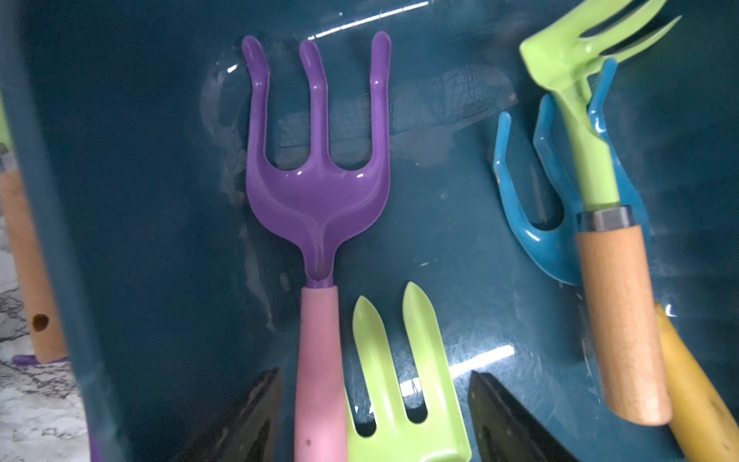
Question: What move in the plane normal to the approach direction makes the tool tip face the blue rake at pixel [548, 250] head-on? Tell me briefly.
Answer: 91 mm right and 21 mm up.

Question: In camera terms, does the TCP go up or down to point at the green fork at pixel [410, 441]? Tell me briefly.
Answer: The answer is down.

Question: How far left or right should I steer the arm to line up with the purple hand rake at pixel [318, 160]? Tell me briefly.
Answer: 27 mm left.

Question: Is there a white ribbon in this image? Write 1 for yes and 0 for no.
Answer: 0

